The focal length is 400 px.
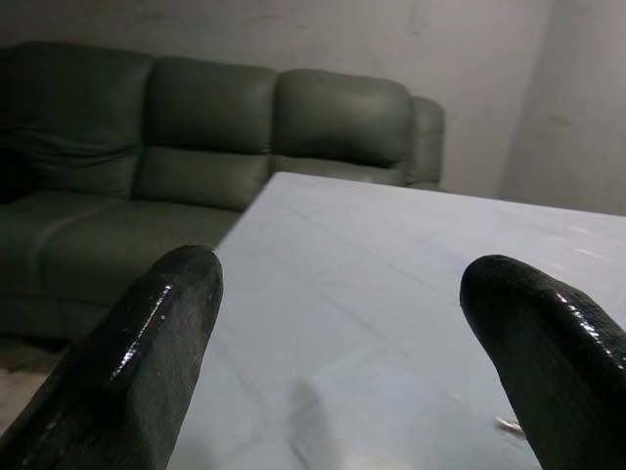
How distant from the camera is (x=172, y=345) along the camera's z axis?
70 millimetres

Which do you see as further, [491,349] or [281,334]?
[281,334]

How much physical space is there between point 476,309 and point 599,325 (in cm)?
3.0

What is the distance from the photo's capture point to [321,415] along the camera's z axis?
0.229m

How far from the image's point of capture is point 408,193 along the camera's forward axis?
33.17 inches

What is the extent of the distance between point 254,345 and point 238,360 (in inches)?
0.80

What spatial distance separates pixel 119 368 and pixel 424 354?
0.888ft

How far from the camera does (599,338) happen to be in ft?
0.206

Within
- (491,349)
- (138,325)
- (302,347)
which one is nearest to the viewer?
(138,325)

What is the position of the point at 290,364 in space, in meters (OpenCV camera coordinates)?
(-0.020, 0.087, 0.267)

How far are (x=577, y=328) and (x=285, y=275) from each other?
333 millimetres

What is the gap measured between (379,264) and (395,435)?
0.775 feet

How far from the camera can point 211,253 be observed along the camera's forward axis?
98mm

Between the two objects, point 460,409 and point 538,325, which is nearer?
point 538,325

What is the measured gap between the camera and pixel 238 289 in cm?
35.3

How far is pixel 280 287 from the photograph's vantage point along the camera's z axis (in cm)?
36.6

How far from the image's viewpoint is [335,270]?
1.355ft

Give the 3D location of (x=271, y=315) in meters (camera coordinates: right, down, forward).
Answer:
(-0.040, 0.065, 0.320)

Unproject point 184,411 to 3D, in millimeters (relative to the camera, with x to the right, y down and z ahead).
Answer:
(-27, 35, 78)

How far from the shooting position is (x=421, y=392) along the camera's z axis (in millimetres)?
258

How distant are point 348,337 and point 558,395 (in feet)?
0.806

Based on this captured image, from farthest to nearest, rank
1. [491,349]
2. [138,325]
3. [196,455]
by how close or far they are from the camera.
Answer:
1. [196,455]
2. [491,349]
3. [138,325]

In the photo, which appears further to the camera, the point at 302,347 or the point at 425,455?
the point at 302,347
